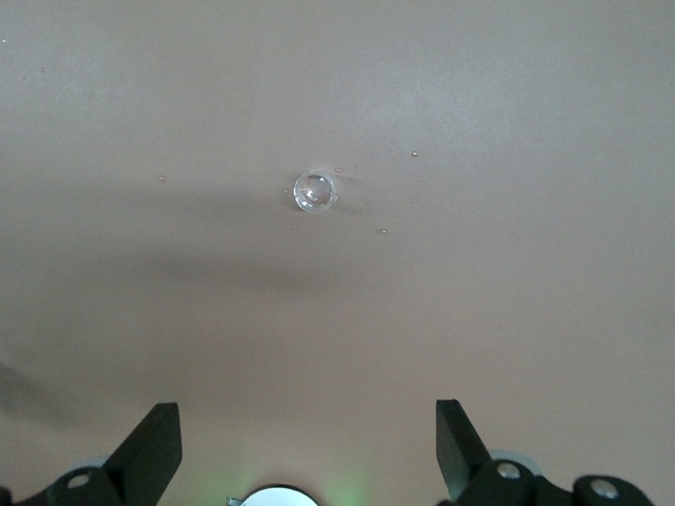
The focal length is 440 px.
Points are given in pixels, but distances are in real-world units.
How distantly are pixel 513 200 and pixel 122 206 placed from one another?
21.32 inches

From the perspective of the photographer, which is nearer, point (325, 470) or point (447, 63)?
point (447, 63)

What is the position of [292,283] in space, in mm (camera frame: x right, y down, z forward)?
(-65, 43, 629)

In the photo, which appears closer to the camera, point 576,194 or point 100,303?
point 576,194

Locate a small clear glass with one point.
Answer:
[314,192]

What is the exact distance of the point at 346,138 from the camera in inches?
22.69

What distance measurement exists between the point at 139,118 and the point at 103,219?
0.153 meters

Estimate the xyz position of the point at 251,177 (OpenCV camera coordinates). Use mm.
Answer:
(-117, -103, 594)

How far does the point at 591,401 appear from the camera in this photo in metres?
0.654

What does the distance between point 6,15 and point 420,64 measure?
21.18 inches

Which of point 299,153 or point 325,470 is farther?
point 325,470

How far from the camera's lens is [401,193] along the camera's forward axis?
1.938 feet

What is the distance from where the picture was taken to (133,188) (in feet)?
1.986

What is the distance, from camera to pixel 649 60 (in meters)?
0.535

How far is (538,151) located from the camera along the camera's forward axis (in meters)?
0.569

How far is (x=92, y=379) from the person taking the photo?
0.681m

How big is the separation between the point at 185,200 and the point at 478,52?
433 millimetres

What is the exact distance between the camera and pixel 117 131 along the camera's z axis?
0.587 m
